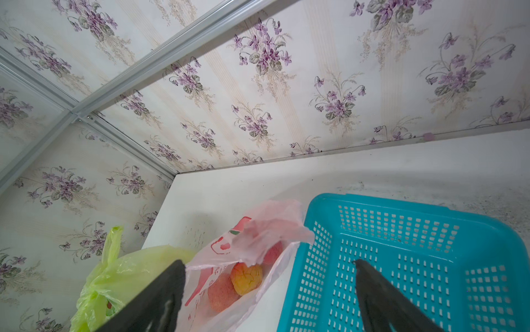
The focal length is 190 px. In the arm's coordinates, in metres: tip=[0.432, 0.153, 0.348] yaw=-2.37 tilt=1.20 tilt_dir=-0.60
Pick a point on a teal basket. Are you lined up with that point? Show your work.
Teal basket: at (451, 257)
Spot straight below the gripper: (353, 312)
Gap right in the picture ≈ 0.174 m
Gap up in the picture ≈ 0.067 m
Picture right, in the arm's axes = (cos(yaw), sin(yaw)) = (cos(-2.37), sin(-2.37)) = (-0.717, -0.697)
Picture up, in the arm's axes = (-sin(yaw), cos(yaw)) = (0.697, -0.717)
Move = gap right * picture right + gap up * picture up = 0.174 * (-0.717, -0.697) + 0.067 * (0.697, -0.717) = (-0.078, -0.169) m
New position = tip + move = (0.432, 0.153) + (-0.078, -0.169) = (0.354, -0.016) m
Distance to move = sqrt((-0.078)^2 + (-0.169)^2) = 0.186 m
Lined up (within 0.02 m)? 0.186 >= 0.02, so no
